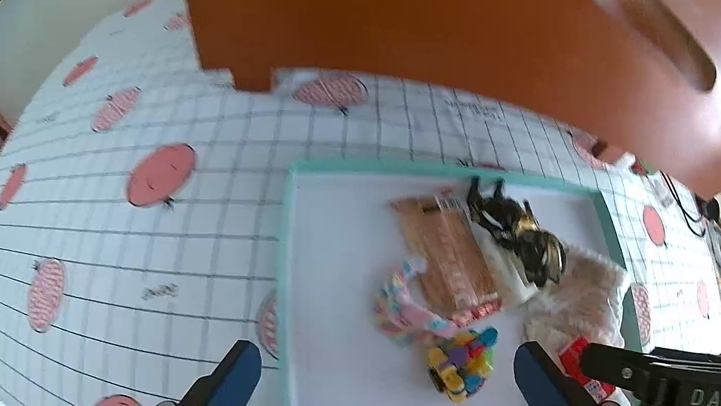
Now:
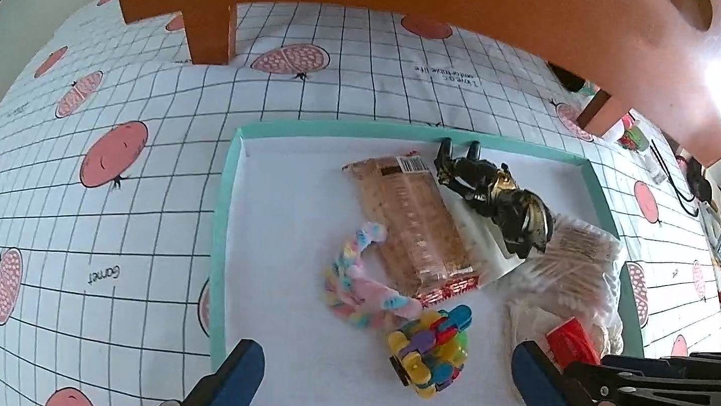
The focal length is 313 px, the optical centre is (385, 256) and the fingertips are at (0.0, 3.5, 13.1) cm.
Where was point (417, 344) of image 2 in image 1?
[454, 359]
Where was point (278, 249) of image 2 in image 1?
[332, 275]
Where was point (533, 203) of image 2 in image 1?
[550, 244]
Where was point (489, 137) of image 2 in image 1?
[513, 173]
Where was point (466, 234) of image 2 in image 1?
[493, 265]
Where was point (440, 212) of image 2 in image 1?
[472, 248]
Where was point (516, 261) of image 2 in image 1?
[534, 290]
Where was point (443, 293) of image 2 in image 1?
[473, 315]
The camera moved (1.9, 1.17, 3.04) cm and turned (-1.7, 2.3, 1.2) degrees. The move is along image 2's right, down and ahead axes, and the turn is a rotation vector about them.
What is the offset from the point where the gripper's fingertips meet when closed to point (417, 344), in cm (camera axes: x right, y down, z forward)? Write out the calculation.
Same point in image 1: (454, 359)
Lens distortion: too large to triangulate
Depth ~ 14.1 cm
Right of the camera = (x - centre x) * depth / focal length = (417 - 385) * 14.1 / 313 = 1.4 cm
Down from the camera = (y - centre y) * depth / focal length = (344 - 256) * 14.1 / 313 = 4.0 cm
From the fingertips = (right, down, depth) - fingertips = (1.4, 4.0, 14.1) - (0.0, 3.5, 13.1) = (1.4, 0.5, 1.0) cm
Between the fingers? maybe
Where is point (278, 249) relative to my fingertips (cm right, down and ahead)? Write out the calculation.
Same point in image 1: (332, 275)
Lens distortion: too large to triangulate
Depth ~ 17.9 cm
Right of the camera ~ -6.4 cm
Down from the camera ~ -0.4 cm
From the fingertips = (right, down, depth) - fingertips = (-6.4, -0.4, 17.9) - (0.0, 3.5, 13.1) = (-6.4, -3.9, 4.8) cm
Between the fingers? no
